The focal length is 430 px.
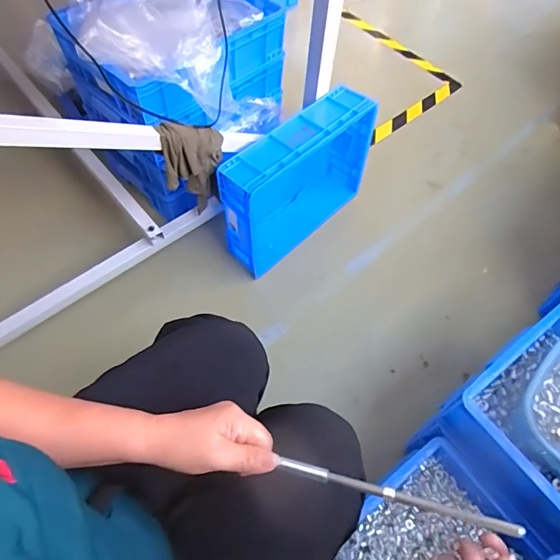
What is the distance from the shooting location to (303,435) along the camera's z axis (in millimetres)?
502

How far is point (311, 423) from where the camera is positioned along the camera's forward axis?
0.504 metres

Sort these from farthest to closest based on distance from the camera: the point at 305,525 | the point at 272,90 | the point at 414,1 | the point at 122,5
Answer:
the point at 414,1 → the point at 272,90 → the point at 122,5 → the point at 305,525

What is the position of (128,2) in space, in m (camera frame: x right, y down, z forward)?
(-0.325, -0.598, 0.930)

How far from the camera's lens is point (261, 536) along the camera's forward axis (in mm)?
459

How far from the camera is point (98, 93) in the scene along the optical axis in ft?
3.107

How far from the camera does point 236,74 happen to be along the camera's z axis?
927mm

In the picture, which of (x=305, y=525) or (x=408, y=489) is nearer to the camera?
(x=305, y=525)

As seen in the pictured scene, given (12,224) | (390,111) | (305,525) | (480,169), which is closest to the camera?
(305,525)

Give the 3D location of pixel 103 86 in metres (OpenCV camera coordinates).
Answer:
(-0.370, -0.406, 0.910)

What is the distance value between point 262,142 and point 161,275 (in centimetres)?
41.1

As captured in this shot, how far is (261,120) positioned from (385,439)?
0.796 metres

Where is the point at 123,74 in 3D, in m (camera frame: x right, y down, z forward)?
(-0.288, -0.378, 0.793)

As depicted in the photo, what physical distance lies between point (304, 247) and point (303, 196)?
0.281m

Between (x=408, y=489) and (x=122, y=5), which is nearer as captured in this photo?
(x=408, y=489)

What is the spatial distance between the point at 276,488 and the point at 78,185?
996 millimetres

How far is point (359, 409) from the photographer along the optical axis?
0.955 meters

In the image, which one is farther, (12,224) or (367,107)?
(12,224)

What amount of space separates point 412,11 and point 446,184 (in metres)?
0.967

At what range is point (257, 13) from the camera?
94.5 cm

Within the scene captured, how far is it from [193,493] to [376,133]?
1.173 m

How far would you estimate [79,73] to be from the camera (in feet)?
3.139

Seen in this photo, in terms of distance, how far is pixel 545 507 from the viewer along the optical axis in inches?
24.75
